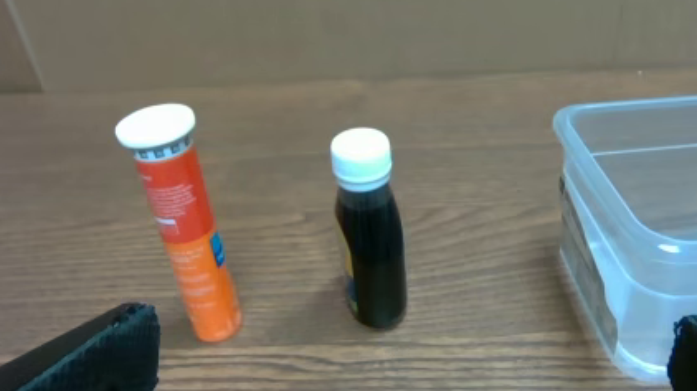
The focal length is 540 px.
Left or right: which direction should I push the orange bottle seen at x=152, y=132 to widen its gap from the photo's centre line? Format: JSON

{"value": "left"}

If this photo were mirrored left to right, would the orange bottle seen at x=152, y=132 end up on the right half? Format: JSON

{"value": "yes"}

If your eyes travel down the frame, which of the dark bottle seen at x=365, y=207 or the orange bottle seen at x=152, y=132 is the final one they meet? Format: JSON

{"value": "the dark bottle"}

